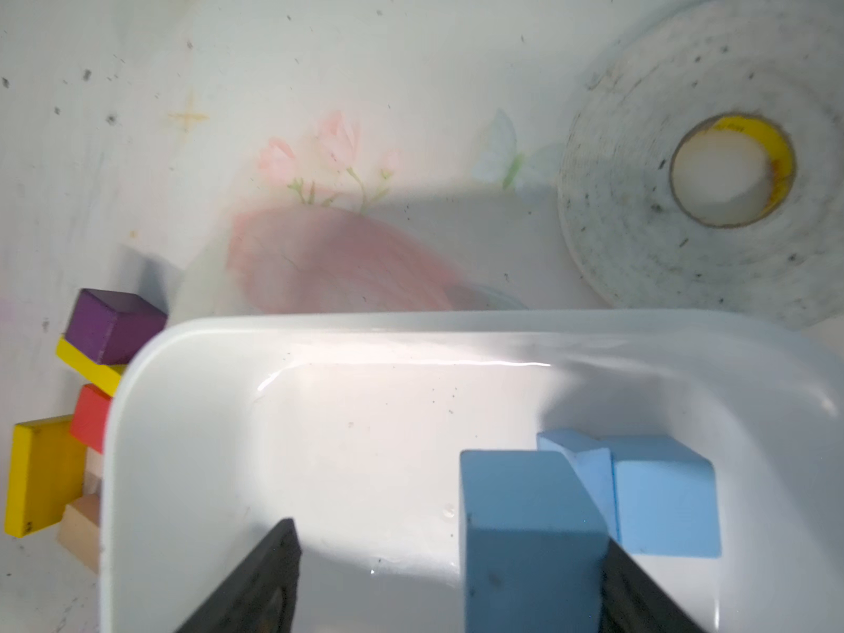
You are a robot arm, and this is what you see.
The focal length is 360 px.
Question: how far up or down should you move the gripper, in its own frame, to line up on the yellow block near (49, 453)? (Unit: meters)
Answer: down by 0.064

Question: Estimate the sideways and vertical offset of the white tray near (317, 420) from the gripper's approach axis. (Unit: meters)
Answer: left by 0.057, down by 0.032

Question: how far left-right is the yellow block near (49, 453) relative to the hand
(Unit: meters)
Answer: left by 0.219

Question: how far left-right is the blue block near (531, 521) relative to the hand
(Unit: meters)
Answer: right by 0.020

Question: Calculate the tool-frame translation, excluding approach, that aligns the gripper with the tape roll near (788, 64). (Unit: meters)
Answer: right by 0.139, up by 0.112

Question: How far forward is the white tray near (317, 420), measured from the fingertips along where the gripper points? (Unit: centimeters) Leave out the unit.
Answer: 7.9

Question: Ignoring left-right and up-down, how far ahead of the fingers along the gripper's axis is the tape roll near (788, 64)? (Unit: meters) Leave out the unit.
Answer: 0.105

